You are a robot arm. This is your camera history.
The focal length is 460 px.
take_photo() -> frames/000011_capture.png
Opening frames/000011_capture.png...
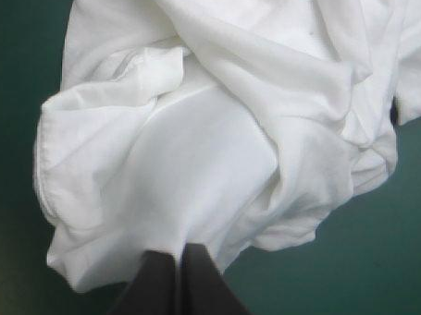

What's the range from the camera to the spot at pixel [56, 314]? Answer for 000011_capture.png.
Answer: approx. 268 mm
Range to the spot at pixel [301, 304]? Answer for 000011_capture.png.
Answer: approx. 289 mm
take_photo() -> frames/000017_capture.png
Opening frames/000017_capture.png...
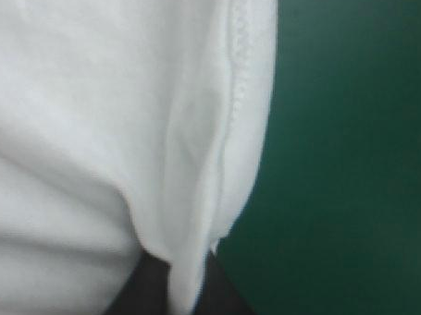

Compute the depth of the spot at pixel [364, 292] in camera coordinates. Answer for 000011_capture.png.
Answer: approx. 295 mm
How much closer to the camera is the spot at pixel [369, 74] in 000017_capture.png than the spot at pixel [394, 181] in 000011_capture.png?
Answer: 169 mm
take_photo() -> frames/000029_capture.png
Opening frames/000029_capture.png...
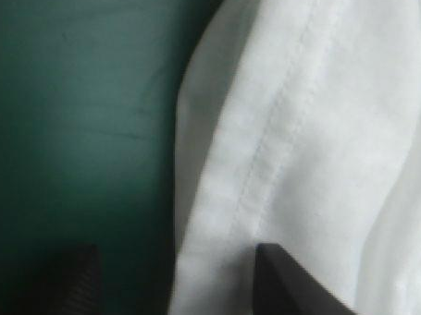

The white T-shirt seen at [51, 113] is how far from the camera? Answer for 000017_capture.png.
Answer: approx. 110 mm
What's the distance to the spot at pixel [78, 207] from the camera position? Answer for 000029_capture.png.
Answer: approx. 118 mm
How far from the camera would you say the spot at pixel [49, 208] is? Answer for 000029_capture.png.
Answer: approx. 115 mm
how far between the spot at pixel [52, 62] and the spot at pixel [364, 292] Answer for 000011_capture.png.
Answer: approx. 241 mm
